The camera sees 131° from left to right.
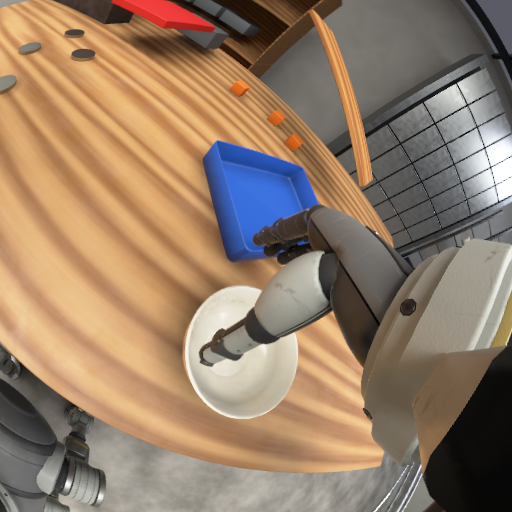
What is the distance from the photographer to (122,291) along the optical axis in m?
0.20

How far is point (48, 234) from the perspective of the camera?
15.8cm

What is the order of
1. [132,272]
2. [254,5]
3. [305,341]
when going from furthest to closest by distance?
[254,5] → [305,341] → [132,272]

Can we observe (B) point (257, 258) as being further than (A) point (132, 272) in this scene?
Yes

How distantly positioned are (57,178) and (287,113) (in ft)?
2.34

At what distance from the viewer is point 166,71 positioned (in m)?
0.35

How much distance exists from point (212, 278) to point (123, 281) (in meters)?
0.11

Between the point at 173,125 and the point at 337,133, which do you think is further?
the point at 337,133

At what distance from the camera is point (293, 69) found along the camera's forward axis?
2.26 m

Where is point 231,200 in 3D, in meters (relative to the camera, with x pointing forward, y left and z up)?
(0.275, 0.031, 0.070)

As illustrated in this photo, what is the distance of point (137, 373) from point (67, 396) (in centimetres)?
7.8

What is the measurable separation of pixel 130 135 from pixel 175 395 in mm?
339

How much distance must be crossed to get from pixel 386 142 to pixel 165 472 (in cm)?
303.7

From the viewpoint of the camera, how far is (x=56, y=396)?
0.48 meters

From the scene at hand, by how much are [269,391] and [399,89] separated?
342.0 cm

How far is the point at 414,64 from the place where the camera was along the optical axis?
1.57 meters

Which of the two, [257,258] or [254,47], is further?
[254,47]

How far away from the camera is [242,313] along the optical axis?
25.9 centimetres

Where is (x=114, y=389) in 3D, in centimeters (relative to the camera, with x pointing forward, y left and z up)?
(15.5, 13.3, -12.5)

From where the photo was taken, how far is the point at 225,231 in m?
0.29

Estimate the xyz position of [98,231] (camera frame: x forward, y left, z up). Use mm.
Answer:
(197, 167, 26)

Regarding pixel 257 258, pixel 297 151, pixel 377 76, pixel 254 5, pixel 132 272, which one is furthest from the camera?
pixel 377 76

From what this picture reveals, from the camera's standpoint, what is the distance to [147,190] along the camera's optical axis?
251mm
